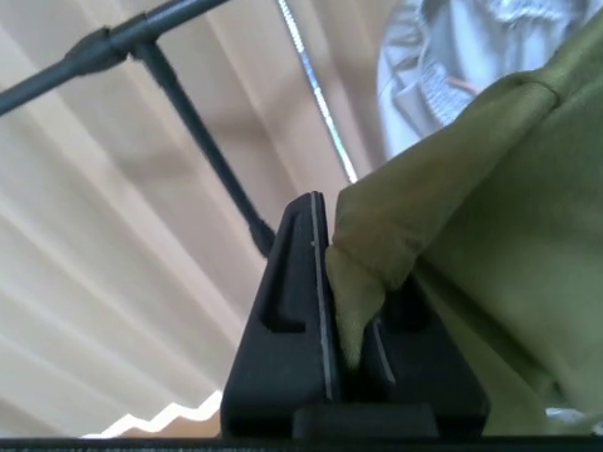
Seen from the camera, of pixel (165, 116) and pixel (98, 283) the further one is pixel (98, 283).
Along the camera's viewing axis, pixel (49, 275) is 84 cm out.
Pixel (109, 413) is more remote from the camera than pixel (343, 138) by 56 cm.
Depth comparison of pixel (142, 300) and pixel (111, 160): the farther is pixel (142, 300).
distance from pixel (343, 138) to pixel (109, 413) is roughly 114 cm
